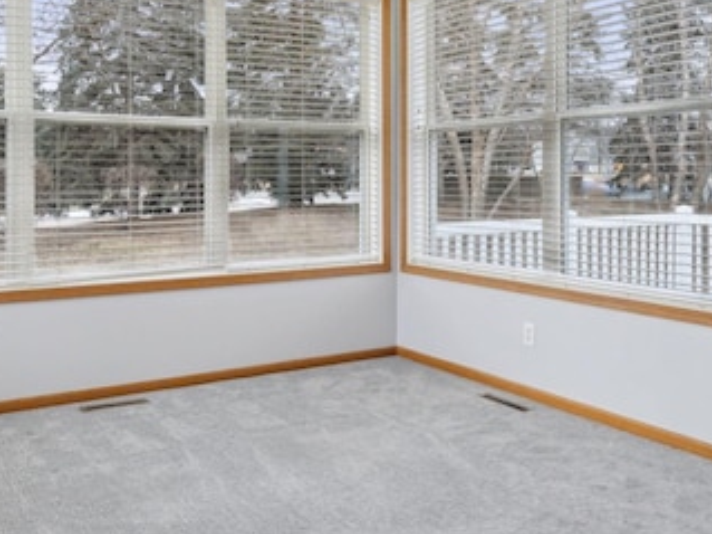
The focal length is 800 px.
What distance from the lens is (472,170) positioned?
4.58 metres

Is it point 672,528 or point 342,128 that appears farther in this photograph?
point 342,128

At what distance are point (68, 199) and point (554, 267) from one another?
8.15ft

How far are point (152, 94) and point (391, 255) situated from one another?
1.82 meters

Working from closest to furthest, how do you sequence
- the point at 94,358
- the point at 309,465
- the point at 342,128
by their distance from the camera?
the point at 309,465 < the point at 94,358 < the point at 342,128

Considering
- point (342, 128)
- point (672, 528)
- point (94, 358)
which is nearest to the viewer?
point (672, 528)

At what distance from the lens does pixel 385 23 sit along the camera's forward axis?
4.88 metres

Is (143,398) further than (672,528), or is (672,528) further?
(143,398)

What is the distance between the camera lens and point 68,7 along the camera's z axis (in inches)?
151

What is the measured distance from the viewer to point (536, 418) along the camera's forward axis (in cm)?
387

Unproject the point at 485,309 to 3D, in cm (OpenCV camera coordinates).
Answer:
(70, 22, 446)

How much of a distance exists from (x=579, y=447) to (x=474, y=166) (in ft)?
5.65

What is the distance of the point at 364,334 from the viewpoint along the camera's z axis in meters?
5.02

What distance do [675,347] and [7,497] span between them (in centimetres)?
271

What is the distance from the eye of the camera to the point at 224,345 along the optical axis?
4474mm

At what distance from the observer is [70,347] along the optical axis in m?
3.99

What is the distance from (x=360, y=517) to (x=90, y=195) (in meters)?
2.21

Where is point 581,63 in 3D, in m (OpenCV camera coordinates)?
(1.08, -0.98, 3.84)

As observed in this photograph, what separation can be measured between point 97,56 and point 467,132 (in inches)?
82.1

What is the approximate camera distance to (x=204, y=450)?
3379mm

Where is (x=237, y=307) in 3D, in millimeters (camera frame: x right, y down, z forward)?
(-671, 220, 4503)

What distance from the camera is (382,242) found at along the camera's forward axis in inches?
199
